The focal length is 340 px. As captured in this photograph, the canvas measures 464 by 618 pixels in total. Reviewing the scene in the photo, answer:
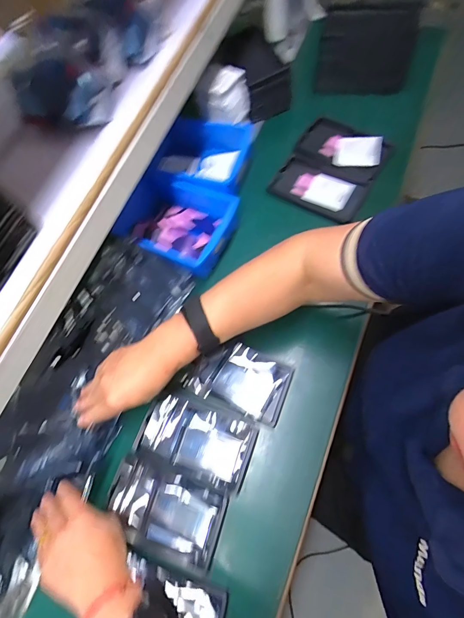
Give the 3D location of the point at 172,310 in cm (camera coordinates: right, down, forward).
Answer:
(-9.1, 0.2, 51.6)

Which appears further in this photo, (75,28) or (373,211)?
(373,211)

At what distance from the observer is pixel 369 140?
594mm

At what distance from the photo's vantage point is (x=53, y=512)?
396 millimetres

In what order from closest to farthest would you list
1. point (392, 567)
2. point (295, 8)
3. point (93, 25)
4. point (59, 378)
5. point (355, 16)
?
point (392, 567), point (93, 25), point (59, 378), point (355, 16), point (295, 8)

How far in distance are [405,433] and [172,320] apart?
10.48 inches

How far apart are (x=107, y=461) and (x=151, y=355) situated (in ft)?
0.630

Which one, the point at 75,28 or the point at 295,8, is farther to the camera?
the point at 295,8

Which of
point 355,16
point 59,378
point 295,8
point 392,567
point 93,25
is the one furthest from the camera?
point 295,8

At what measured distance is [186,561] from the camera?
0.418m

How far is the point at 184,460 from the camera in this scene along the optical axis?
1.530 ft

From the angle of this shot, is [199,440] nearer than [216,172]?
Yes

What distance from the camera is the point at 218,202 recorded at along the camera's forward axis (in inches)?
22.27

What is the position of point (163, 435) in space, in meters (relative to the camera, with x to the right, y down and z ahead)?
(-0.098, 0.182, 0.482)

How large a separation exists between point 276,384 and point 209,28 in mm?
529

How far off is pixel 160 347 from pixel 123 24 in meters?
0.378

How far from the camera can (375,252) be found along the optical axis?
308mm

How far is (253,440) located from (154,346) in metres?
0.197

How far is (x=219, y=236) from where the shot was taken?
0.538 m

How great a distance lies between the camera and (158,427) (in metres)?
0.486

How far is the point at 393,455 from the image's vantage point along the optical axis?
0.294 m

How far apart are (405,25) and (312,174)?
13.47 inches

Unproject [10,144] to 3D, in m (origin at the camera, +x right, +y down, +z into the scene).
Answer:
(-0.267, -0.199, 0.405)
